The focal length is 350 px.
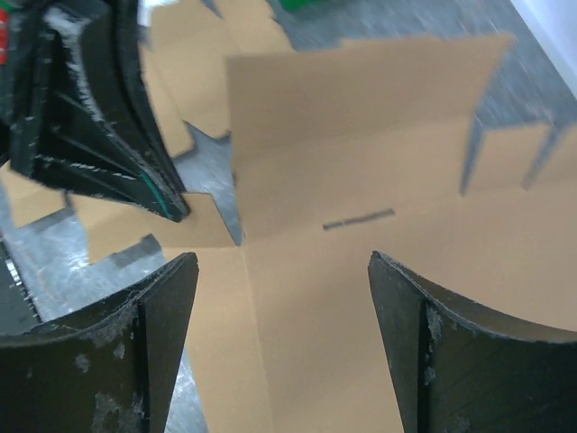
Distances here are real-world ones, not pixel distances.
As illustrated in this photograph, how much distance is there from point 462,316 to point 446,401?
0.020m

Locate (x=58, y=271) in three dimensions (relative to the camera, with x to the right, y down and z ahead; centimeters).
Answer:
(-26.0, 6.2, 39.7)

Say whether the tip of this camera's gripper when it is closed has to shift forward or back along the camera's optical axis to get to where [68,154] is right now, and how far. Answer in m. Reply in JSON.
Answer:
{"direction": "forward", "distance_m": 0.019}

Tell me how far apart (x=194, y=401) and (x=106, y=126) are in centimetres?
34.1

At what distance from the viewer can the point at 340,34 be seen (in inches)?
17.66

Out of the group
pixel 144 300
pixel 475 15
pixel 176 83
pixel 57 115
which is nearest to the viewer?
pixel 144 300

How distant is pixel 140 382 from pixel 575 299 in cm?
44.3

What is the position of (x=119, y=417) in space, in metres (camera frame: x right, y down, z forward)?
(-0.039, 0.046, 0.081)

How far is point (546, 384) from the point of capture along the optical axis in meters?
0.052

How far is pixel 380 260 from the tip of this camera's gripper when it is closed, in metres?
0.041

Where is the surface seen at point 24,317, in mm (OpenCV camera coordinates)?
(-291, 112, 387)

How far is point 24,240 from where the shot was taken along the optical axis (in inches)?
15.73

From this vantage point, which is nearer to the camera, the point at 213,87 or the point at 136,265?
the point at 136,265

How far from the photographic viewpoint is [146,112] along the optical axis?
0.172m

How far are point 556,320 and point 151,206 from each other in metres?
0.409

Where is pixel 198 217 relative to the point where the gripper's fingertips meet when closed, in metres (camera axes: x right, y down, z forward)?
(-0.052, -0.018, 0.069)

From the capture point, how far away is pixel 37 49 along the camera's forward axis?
0.115 metres

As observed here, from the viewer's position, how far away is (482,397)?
0.066 meters

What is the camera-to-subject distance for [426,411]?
9.1 cm

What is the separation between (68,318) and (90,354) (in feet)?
0.062

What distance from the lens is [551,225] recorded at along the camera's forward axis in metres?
0.374

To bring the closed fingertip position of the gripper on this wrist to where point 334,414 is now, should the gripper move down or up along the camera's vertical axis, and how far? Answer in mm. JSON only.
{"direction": "down", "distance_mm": 171}

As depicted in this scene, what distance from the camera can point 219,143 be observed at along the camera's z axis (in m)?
0.424

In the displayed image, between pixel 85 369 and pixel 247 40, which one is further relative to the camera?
pixel 247 40

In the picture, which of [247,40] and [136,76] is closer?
[136,76]

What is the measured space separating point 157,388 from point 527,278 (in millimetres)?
388

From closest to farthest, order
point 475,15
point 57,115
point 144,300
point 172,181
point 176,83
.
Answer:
point 144,300 → point 57,115 → point 172,181 → point 176,83 → point 475,15
